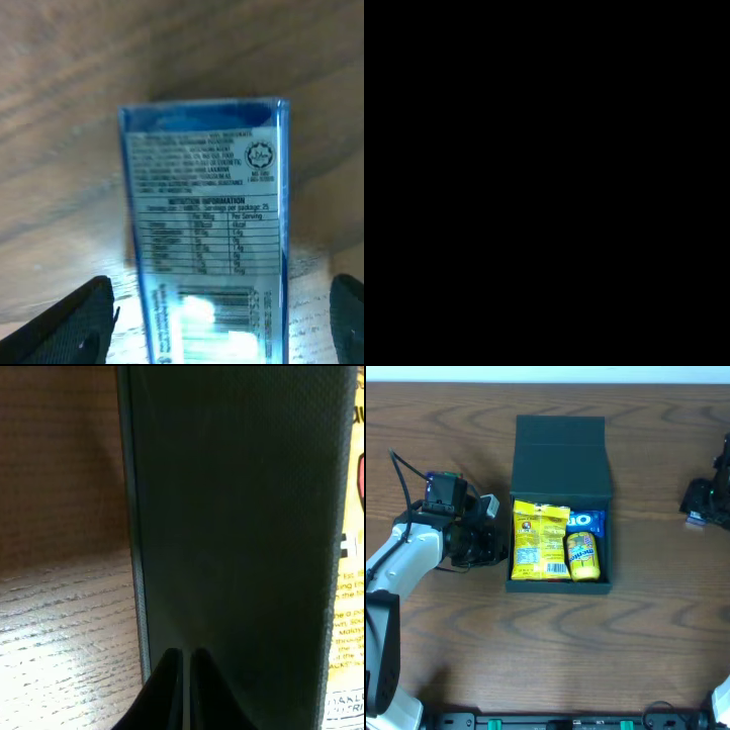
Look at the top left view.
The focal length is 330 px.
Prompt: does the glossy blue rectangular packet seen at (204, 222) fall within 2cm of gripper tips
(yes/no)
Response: No.

